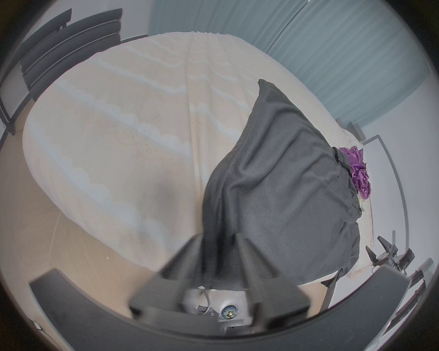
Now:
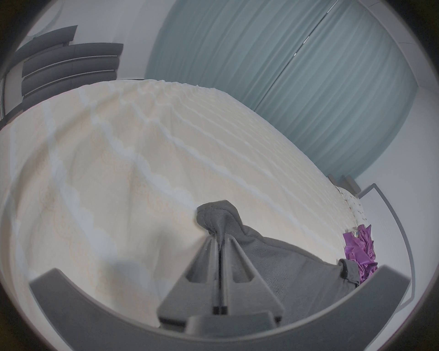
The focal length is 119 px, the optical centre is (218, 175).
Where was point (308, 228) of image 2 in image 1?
[304, 118]
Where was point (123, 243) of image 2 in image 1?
[242, 85]
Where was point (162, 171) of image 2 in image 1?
[241, 73]
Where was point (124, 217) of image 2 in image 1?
[239, 80]
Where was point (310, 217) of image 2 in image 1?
[306, 116]
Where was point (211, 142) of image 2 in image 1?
[250, 69]
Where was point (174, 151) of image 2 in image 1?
[239, 68]
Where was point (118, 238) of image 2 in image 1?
[240, 84]
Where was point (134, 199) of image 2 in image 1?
[238, 77]
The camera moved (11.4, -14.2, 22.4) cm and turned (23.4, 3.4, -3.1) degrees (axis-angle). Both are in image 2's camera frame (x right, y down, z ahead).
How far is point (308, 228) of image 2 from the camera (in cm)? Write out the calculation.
Match in image 1: (304, 118)
Lens distortion: too large to triangulate
Depth by eye: about 19.3 cm
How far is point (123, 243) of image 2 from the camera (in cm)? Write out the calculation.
Match in image 1: (242, 85)
Lens distortion: too large to triangulate
Depth by eye: about 6.4 cm
